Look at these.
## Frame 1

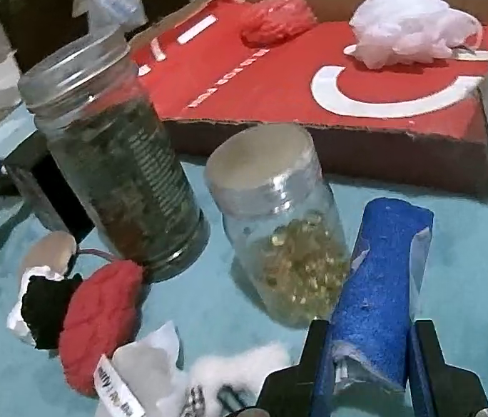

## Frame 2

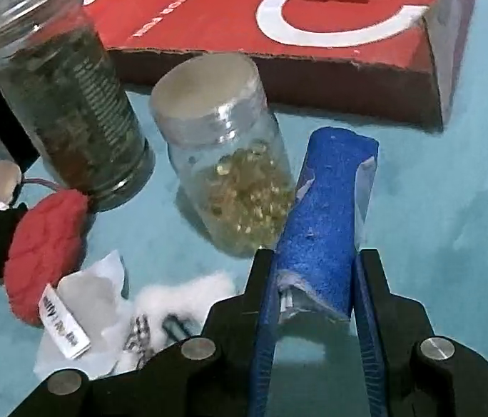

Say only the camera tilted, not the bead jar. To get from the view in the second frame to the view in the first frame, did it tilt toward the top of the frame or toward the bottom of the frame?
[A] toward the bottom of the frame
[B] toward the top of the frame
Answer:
[B] toward the top of the frame
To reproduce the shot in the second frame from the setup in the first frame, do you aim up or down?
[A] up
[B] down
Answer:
[B] down
